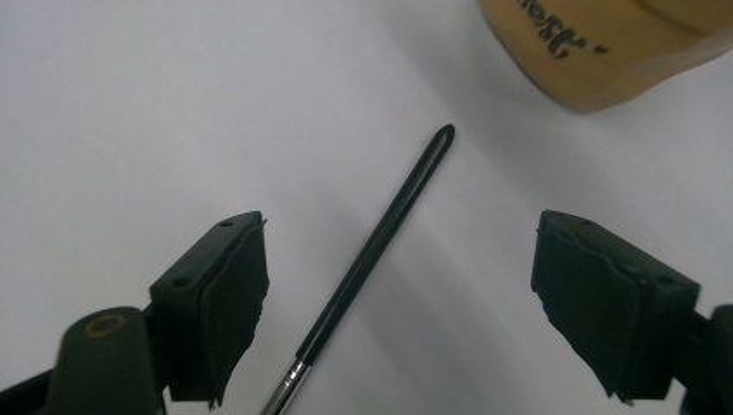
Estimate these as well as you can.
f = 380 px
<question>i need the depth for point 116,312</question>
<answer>0.063 m, roughly.</answer>
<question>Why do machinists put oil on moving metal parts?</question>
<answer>Oil reduces friction and wear between the parts.</answer>
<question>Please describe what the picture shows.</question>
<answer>Black gripper jaws reach in from the lower corners over a pale surface, with a thin dark stick lying between them and a rounded tan object with dark lettering at the upper right.</answer>
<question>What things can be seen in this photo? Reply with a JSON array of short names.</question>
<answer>["thin dark stick with a silvery metal part", "rounded tan object with dark lettering", "black gripper jaws", "white surface"]</answer>
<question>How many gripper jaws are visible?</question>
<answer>Two jaws</answer>
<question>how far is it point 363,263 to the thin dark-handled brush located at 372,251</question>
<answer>Somewhere around 0.006 m.</answer>
